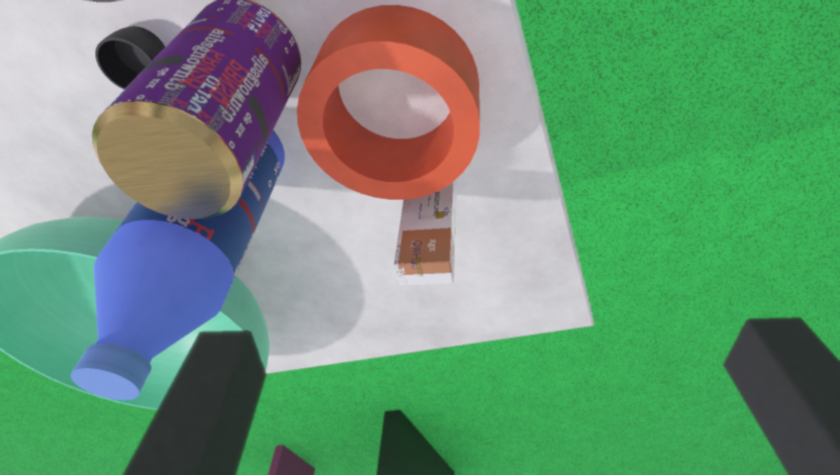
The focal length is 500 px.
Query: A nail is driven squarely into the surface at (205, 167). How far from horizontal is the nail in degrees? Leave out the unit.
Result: 90
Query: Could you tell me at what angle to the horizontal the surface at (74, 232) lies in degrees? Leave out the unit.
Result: 80
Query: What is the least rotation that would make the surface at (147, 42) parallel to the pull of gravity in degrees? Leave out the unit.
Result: 4
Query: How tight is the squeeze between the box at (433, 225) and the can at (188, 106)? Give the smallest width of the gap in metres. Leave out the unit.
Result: 0.10
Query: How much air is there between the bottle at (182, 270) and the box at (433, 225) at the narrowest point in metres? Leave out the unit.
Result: 0.09
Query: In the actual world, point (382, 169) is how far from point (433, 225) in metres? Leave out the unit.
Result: 0.05
